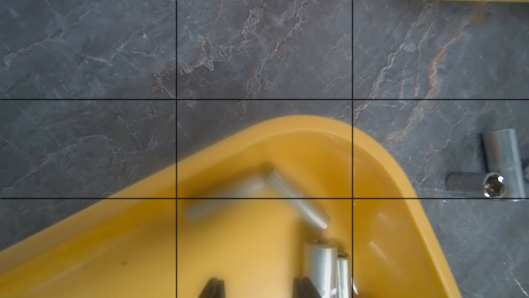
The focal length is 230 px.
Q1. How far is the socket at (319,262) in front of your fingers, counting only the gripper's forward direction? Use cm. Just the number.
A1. 3.1

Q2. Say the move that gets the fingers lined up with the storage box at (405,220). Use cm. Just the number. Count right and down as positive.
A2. (6.1, -2.3)

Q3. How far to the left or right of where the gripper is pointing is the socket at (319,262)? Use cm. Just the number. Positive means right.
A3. 3.6

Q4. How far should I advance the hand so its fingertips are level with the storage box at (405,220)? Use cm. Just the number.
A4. 1.2

